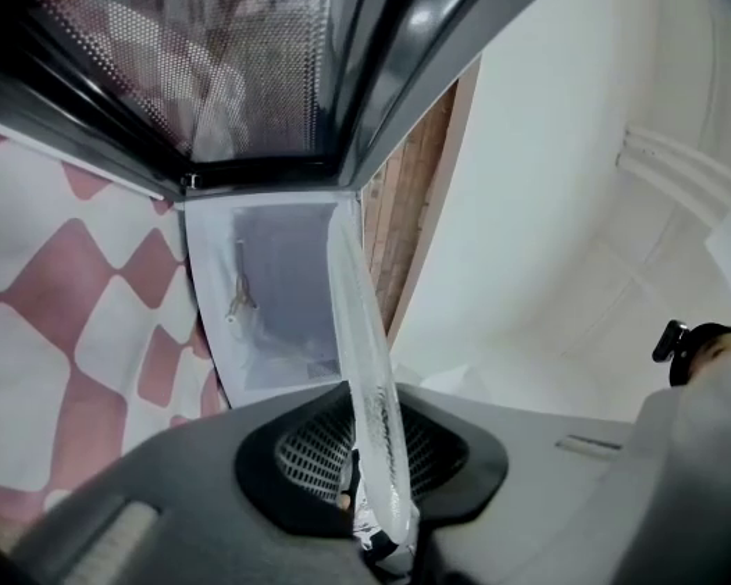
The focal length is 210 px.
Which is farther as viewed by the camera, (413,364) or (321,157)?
(413,364)

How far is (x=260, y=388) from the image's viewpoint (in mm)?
316

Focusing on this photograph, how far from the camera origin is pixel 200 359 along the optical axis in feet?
0.851

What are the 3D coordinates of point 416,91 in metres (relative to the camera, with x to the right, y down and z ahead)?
(0.027, -0.106, 0.082)

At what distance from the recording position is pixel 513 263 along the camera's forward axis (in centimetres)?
110.5

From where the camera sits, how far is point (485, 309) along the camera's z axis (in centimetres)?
138.0

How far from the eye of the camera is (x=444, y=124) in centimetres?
63.5

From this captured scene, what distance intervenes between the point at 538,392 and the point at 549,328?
0.684 m

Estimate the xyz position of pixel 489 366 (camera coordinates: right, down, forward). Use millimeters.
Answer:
(1047, 629, 1581)

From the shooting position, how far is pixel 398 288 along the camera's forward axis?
1.212 meters

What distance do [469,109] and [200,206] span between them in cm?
78.6

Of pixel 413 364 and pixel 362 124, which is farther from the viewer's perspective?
pixel 413 364

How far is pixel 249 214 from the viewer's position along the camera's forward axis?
1.211ft

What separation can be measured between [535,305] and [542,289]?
0.213 metres

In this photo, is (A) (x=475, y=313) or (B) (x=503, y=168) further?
(A) (x=475, y=313)

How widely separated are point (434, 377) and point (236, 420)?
156.3cm

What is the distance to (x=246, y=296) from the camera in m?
0.409

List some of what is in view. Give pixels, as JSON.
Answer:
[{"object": "open door", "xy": [198, 40]}, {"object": "plate", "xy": [367, 361]}]
